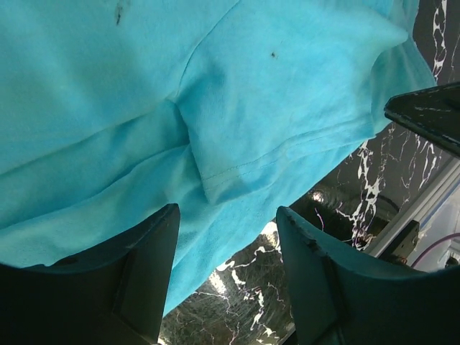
Lining my fingers up with the cloth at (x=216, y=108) takes a sideways move of 0.6 cm left.
To be level with the cloth, the gripper must still advance 3.5 cm.
